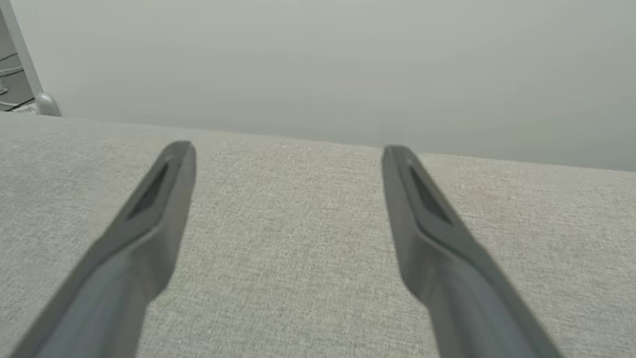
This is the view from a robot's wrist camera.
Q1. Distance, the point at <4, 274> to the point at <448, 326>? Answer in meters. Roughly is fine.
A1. 0.30 meters

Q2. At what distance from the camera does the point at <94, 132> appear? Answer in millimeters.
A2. 442 millimeters

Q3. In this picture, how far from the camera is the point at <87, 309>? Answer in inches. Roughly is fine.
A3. 3 inches

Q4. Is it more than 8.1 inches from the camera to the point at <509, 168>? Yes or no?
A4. yes

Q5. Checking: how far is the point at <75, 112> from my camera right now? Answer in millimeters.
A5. 783 millimeters

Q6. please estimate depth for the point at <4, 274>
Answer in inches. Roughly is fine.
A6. 11 inches

